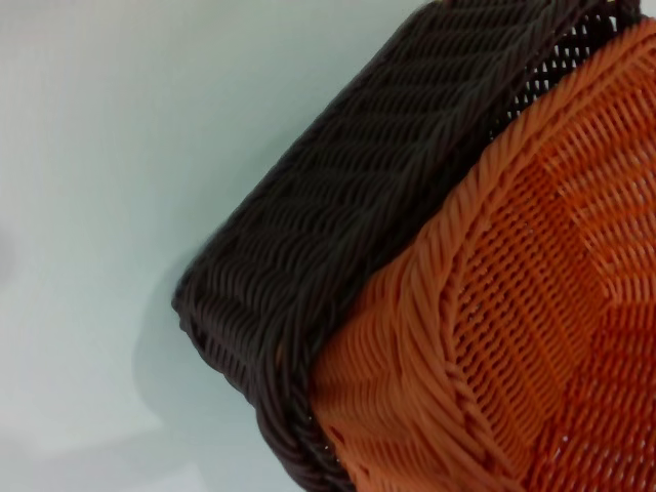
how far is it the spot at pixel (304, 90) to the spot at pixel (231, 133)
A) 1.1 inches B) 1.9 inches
B
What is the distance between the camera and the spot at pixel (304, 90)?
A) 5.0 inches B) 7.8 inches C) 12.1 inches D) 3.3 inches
C
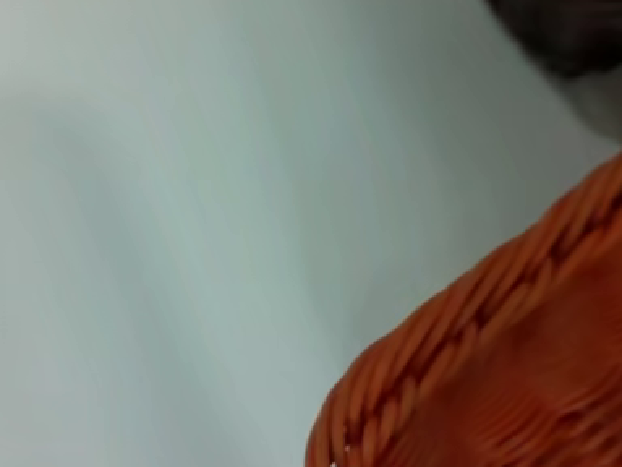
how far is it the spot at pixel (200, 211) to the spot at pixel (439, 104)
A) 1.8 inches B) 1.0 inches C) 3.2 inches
C
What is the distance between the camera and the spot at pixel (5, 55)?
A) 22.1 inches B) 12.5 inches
B
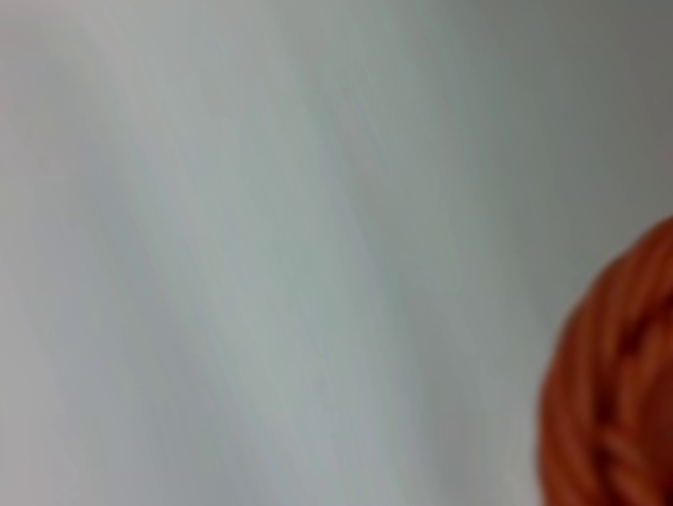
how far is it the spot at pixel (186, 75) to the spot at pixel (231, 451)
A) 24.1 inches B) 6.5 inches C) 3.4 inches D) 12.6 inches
C
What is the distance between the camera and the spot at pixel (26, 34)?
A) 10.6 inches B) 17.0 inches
A
